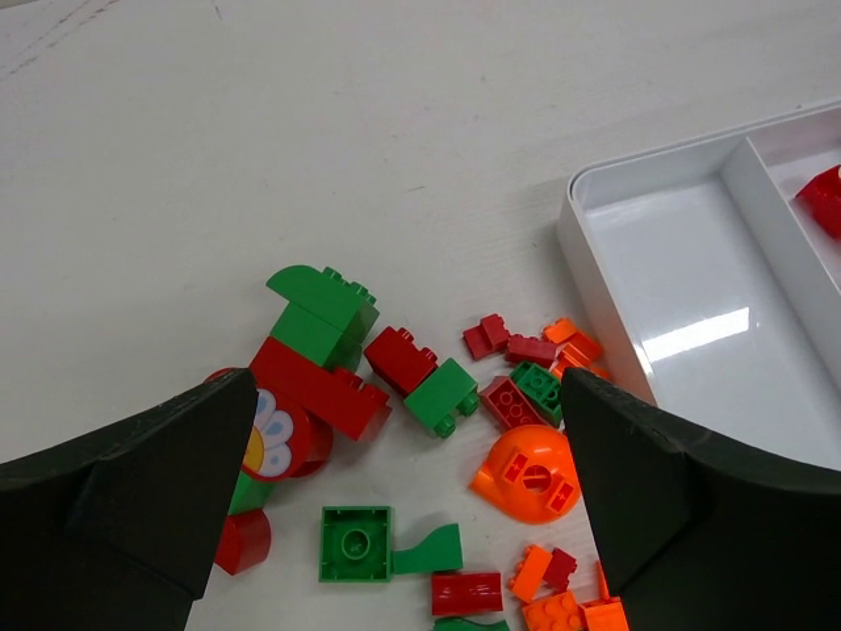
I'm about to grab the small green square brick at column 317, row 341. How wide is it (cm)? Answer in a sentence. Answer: In reality, the small green square brick at column 317, row 341 is 1.7 centimeters wide.
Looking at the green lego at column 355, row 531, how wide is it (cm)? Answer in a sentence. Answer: A gripper closing on the green lego at column 355, row 531 needs an opening of about 3.1 centimeters.
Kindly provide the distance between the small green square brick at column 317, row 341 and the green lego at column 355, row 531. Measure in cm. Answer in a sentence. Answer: From the small green square brick at column 317, row 341 to the green lego at column 355, row 531 it is 8.8 centimeters.
